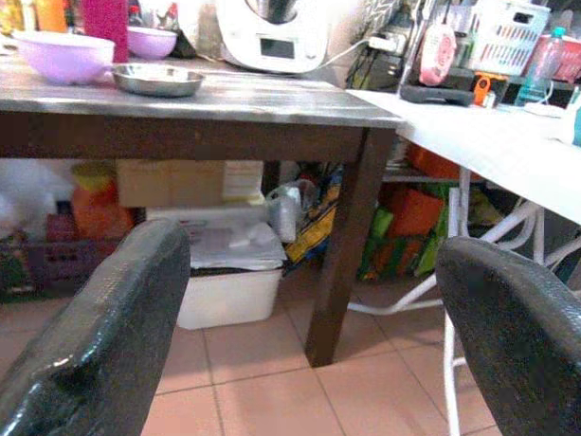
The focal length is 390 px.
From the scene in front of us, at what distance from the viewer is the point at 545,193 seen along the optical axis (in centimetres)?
53.7

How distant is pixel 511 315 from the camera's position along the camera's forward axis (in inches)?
2.85

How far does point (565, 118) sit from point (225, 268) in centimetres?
85.7

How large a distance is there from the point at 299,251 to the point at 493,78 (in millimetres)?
755

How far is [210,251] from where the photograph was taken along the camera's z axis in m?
1.075

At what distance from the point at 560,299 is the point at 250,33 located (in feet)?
3.442

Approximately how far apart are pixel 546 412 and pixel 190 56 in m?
1.182

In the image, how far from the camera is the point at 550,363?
6.3 cm

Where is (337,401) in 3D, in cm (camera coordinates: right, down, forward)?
(12.4, 48.1, 100.5)

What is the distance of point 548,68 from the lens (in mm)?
1155

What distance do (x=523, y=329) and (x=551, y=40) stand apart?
4.593ft

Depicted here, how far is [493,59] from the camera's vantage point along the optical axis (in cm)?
112.5

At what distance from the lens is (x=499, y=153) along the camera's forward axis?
0.605 meters

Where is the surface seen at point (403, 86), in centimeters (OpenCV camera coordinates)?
(29.0, -33.8, 99.1)

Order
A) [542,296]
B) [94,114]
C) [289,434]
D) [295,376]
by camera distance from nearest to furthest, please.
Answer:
[542,296] < [94,114] < [289,434] < [295,376]

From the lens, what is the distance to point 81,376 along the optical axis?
54 millimetres

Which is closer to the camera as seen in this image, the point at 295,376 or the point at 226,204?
the point at 295,376

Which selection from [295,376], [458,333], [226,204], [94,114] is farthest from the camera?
[226,204]

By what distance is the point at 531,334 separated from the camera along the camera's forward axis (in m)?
0.067

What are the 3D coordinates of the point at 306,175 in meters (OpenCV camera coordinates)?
(0.058, -0.151, 1.390)

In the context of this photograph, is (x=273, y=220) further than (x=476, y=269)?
Yes

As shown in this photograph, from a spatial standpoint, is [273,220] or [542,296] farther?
[273,220]

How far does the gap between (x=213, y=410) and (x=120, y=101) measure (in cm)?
75.0
